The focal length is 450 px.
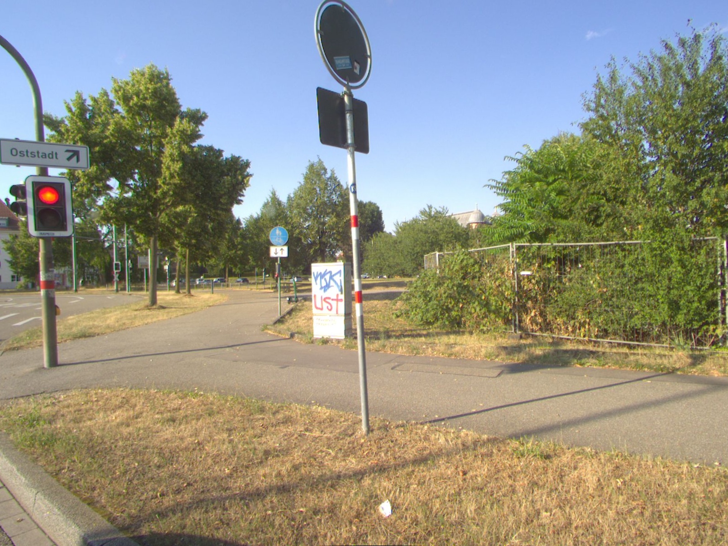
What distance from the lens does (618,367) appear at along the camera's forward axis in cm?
607

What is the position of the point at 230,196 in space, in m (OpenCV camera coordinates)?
(-5.38, -2.94, 18.14)

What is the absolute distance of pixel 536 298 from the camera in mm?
9098

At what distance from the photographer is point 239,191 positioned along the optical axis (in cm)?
1874

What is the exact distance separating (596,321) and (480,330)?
2473 mm

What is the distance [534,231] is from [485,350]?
3.88 meters

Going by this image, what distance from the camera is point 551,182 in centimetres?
1034

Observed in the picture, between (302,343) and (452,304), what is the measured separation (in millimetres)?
4048

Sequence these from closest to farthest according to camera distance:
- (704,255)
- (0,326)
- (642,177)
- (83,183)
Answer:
1. (704,255)
2. (642,177)
3. (0,326)
4. (83,183)

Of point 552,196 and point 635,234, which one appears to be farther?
point 552,196

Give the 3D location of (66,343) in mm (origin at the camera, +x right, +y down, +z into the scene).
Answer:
(-6974, 1587, 10554)

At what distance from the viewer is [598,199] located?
9.74 metres

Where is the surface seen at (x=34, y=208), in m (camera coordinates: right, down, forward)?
(-40.52, -7.58, 55.63)

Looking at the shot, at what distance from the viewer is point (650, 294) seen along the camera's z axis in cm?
777

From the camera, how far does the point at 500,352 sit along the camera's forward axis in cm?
710

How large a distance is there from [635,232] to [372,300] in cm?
1392

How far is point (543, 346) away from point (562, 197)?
3.37 meters

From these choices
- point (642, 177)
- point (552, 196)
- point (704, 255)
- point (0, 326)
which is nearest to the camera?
point (704, 255)

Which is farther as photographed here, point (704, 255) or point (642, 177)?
point (642, 177)

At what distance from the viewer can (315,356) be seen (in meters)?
7.55

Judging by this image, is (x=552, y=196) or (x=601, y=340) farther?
(x=552, y=196)

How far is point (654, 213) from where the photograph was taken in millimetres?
7706

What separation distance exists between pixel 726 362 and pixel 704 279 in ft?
6.80
